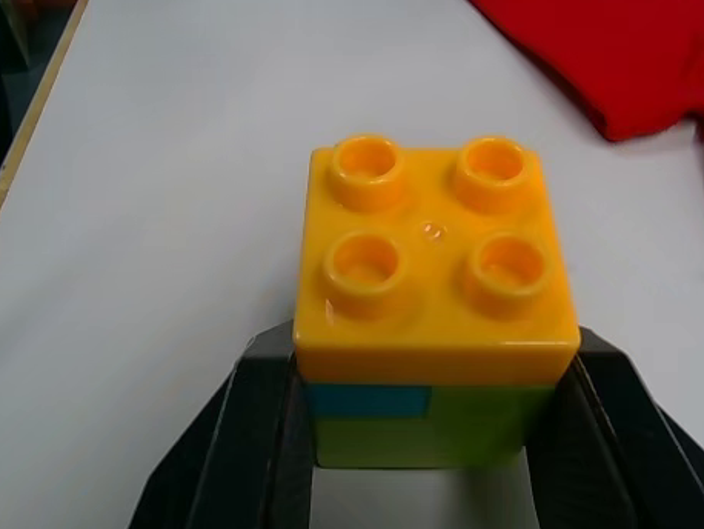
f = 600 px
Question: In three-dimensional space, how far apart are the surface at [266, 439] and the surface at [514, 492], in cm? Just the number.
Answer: 4.9

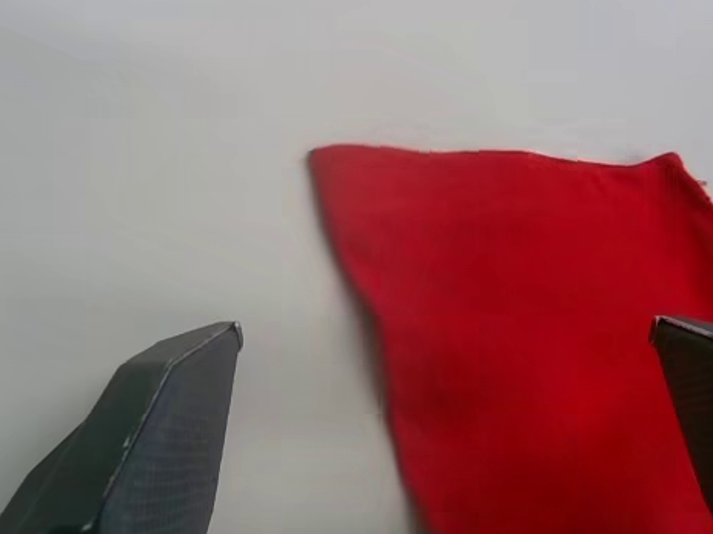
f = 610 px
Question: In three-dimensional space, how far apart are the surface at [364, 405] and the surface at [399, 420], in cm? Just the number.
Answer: 0.7

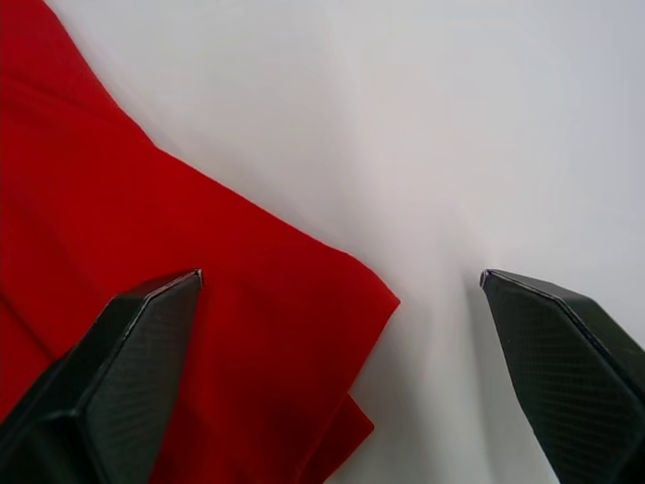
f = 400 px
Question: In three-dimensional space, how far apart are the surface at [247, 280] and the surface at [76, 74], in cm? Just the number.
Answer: 10.3

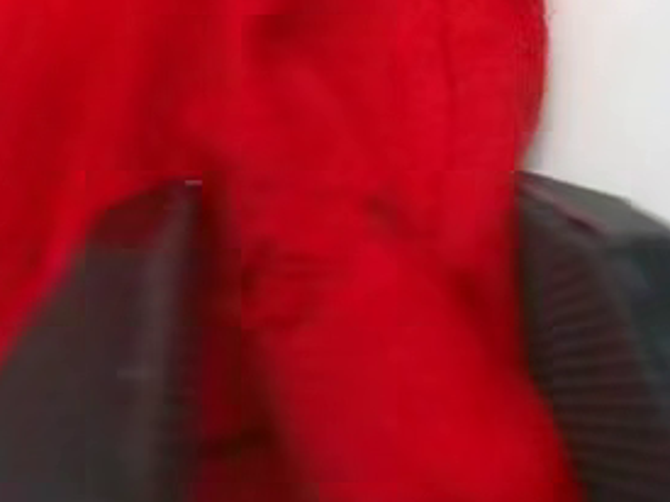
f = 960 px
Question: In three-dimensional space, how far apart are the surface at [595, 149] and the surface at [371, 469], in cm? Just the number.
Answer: 4.8

